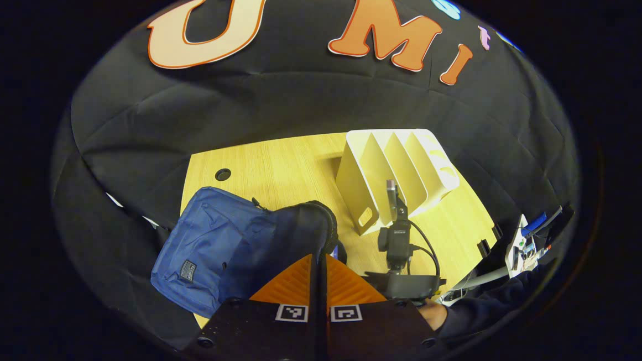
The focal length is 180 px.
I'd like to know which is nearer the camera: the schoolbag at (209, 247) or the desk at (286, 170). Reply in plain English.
Looking at the schoolbag at (209, 247) and the desk at (286, 170), what sits nearer the lens is the schoolbag.
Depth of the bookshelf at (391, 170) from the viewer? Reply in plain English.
From where the picture was taken, the bookshelf at (391, 170) is about 43 cm away.
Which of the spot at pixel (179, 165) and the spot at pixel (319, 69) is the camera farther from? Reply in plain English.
Between the spot at pixel (179, 165) and the spot at pixel (319, 69), the greater distance from the camera belongs to the spot at pixel (179, 165).
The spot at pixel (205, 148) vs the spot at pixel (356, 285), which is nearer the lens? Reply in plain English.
Of the spot at pixel (205, 148) and the spot at pixel (356, 285), the lower depth value goes to the spot at pixel (356, 285).
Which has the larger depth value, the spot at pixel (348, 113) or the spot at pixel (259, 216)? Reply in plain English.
Of the spot at pixel (348, 113) and the spot at pixel (259, 216), the camera is farther from the spot at pixel (348, 113).
